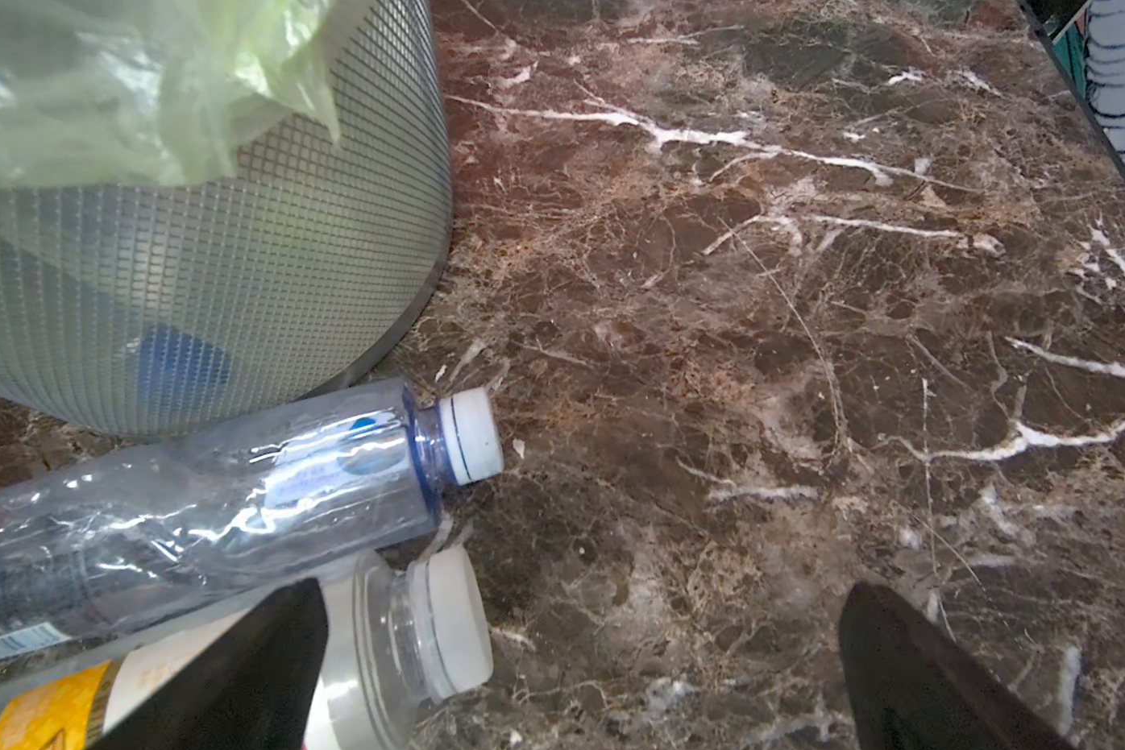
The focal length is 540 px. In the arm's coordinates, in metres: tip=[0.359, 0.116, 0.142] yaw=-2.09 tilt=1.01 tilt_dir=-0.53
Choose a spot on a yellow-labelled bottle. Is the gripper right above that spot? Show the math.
Yellow-labelled bottle: pixel (399, 634)
Going straight down, the gripper lands at: (567, 639)
Gap right in the picture ≈ -0.050 m
Gap up in the picture ≈ 0.001 m
Picture right, in the arm's axes = (cos(yaw), sin(yaw)) = (cos(-2.09), sin(-2.09)) = (-0.496, -0.868)
Picture up, in the arm's axes = (-sin(yaw), cos(yaw)) = (0.868, -0.496)
Move = gap right · picture right + gap up · picture up = -0.050 · (-0.496, -0.868) + 0.001 · (0.868, -0.496) = (0.026, 0.043) m
New position = tip + move = (0.359, 0.116) + (0.026, 0.043) = (0.385, 0.159) m
Length of the move = √(0.026² + 0.043²) = 0.050 m
Lined up (within 0.02 m)? 0.050 ≥ 0.02, so no
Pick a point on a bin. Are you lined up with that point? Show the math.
Bin: pixel (147, 267)
Going straight down, the gripper lands at: (567, 639)
Gap right in the picture ≈ -0.113 m
Gap up in the picture ≈ 0.079 m
Picture right, in the arm's axes = (cos(yaw), sin(yaw)) = (cos(-2.09), sin(-2.09)) = (-0.496, -0.868)
Picture up, in the arm's axes = (-sin(yaw), cos(yaw)) = (0.868, -0.496)
Move = gap right · picture right + gap up · picture up = -0.113 · (-0.496, -0.868) + 0.079 · (0.868, -0.496) = (0.125, 0.059) m
New position = tip + move = (0.359, 0.116) + (0.125, 0.059) = (0.484, 0.175) m
Length of the move = √(0.125² + 0.059²) = 0.138 m
Lined up (within 0.02 m)? 0.138 ≥ 0.02, so no
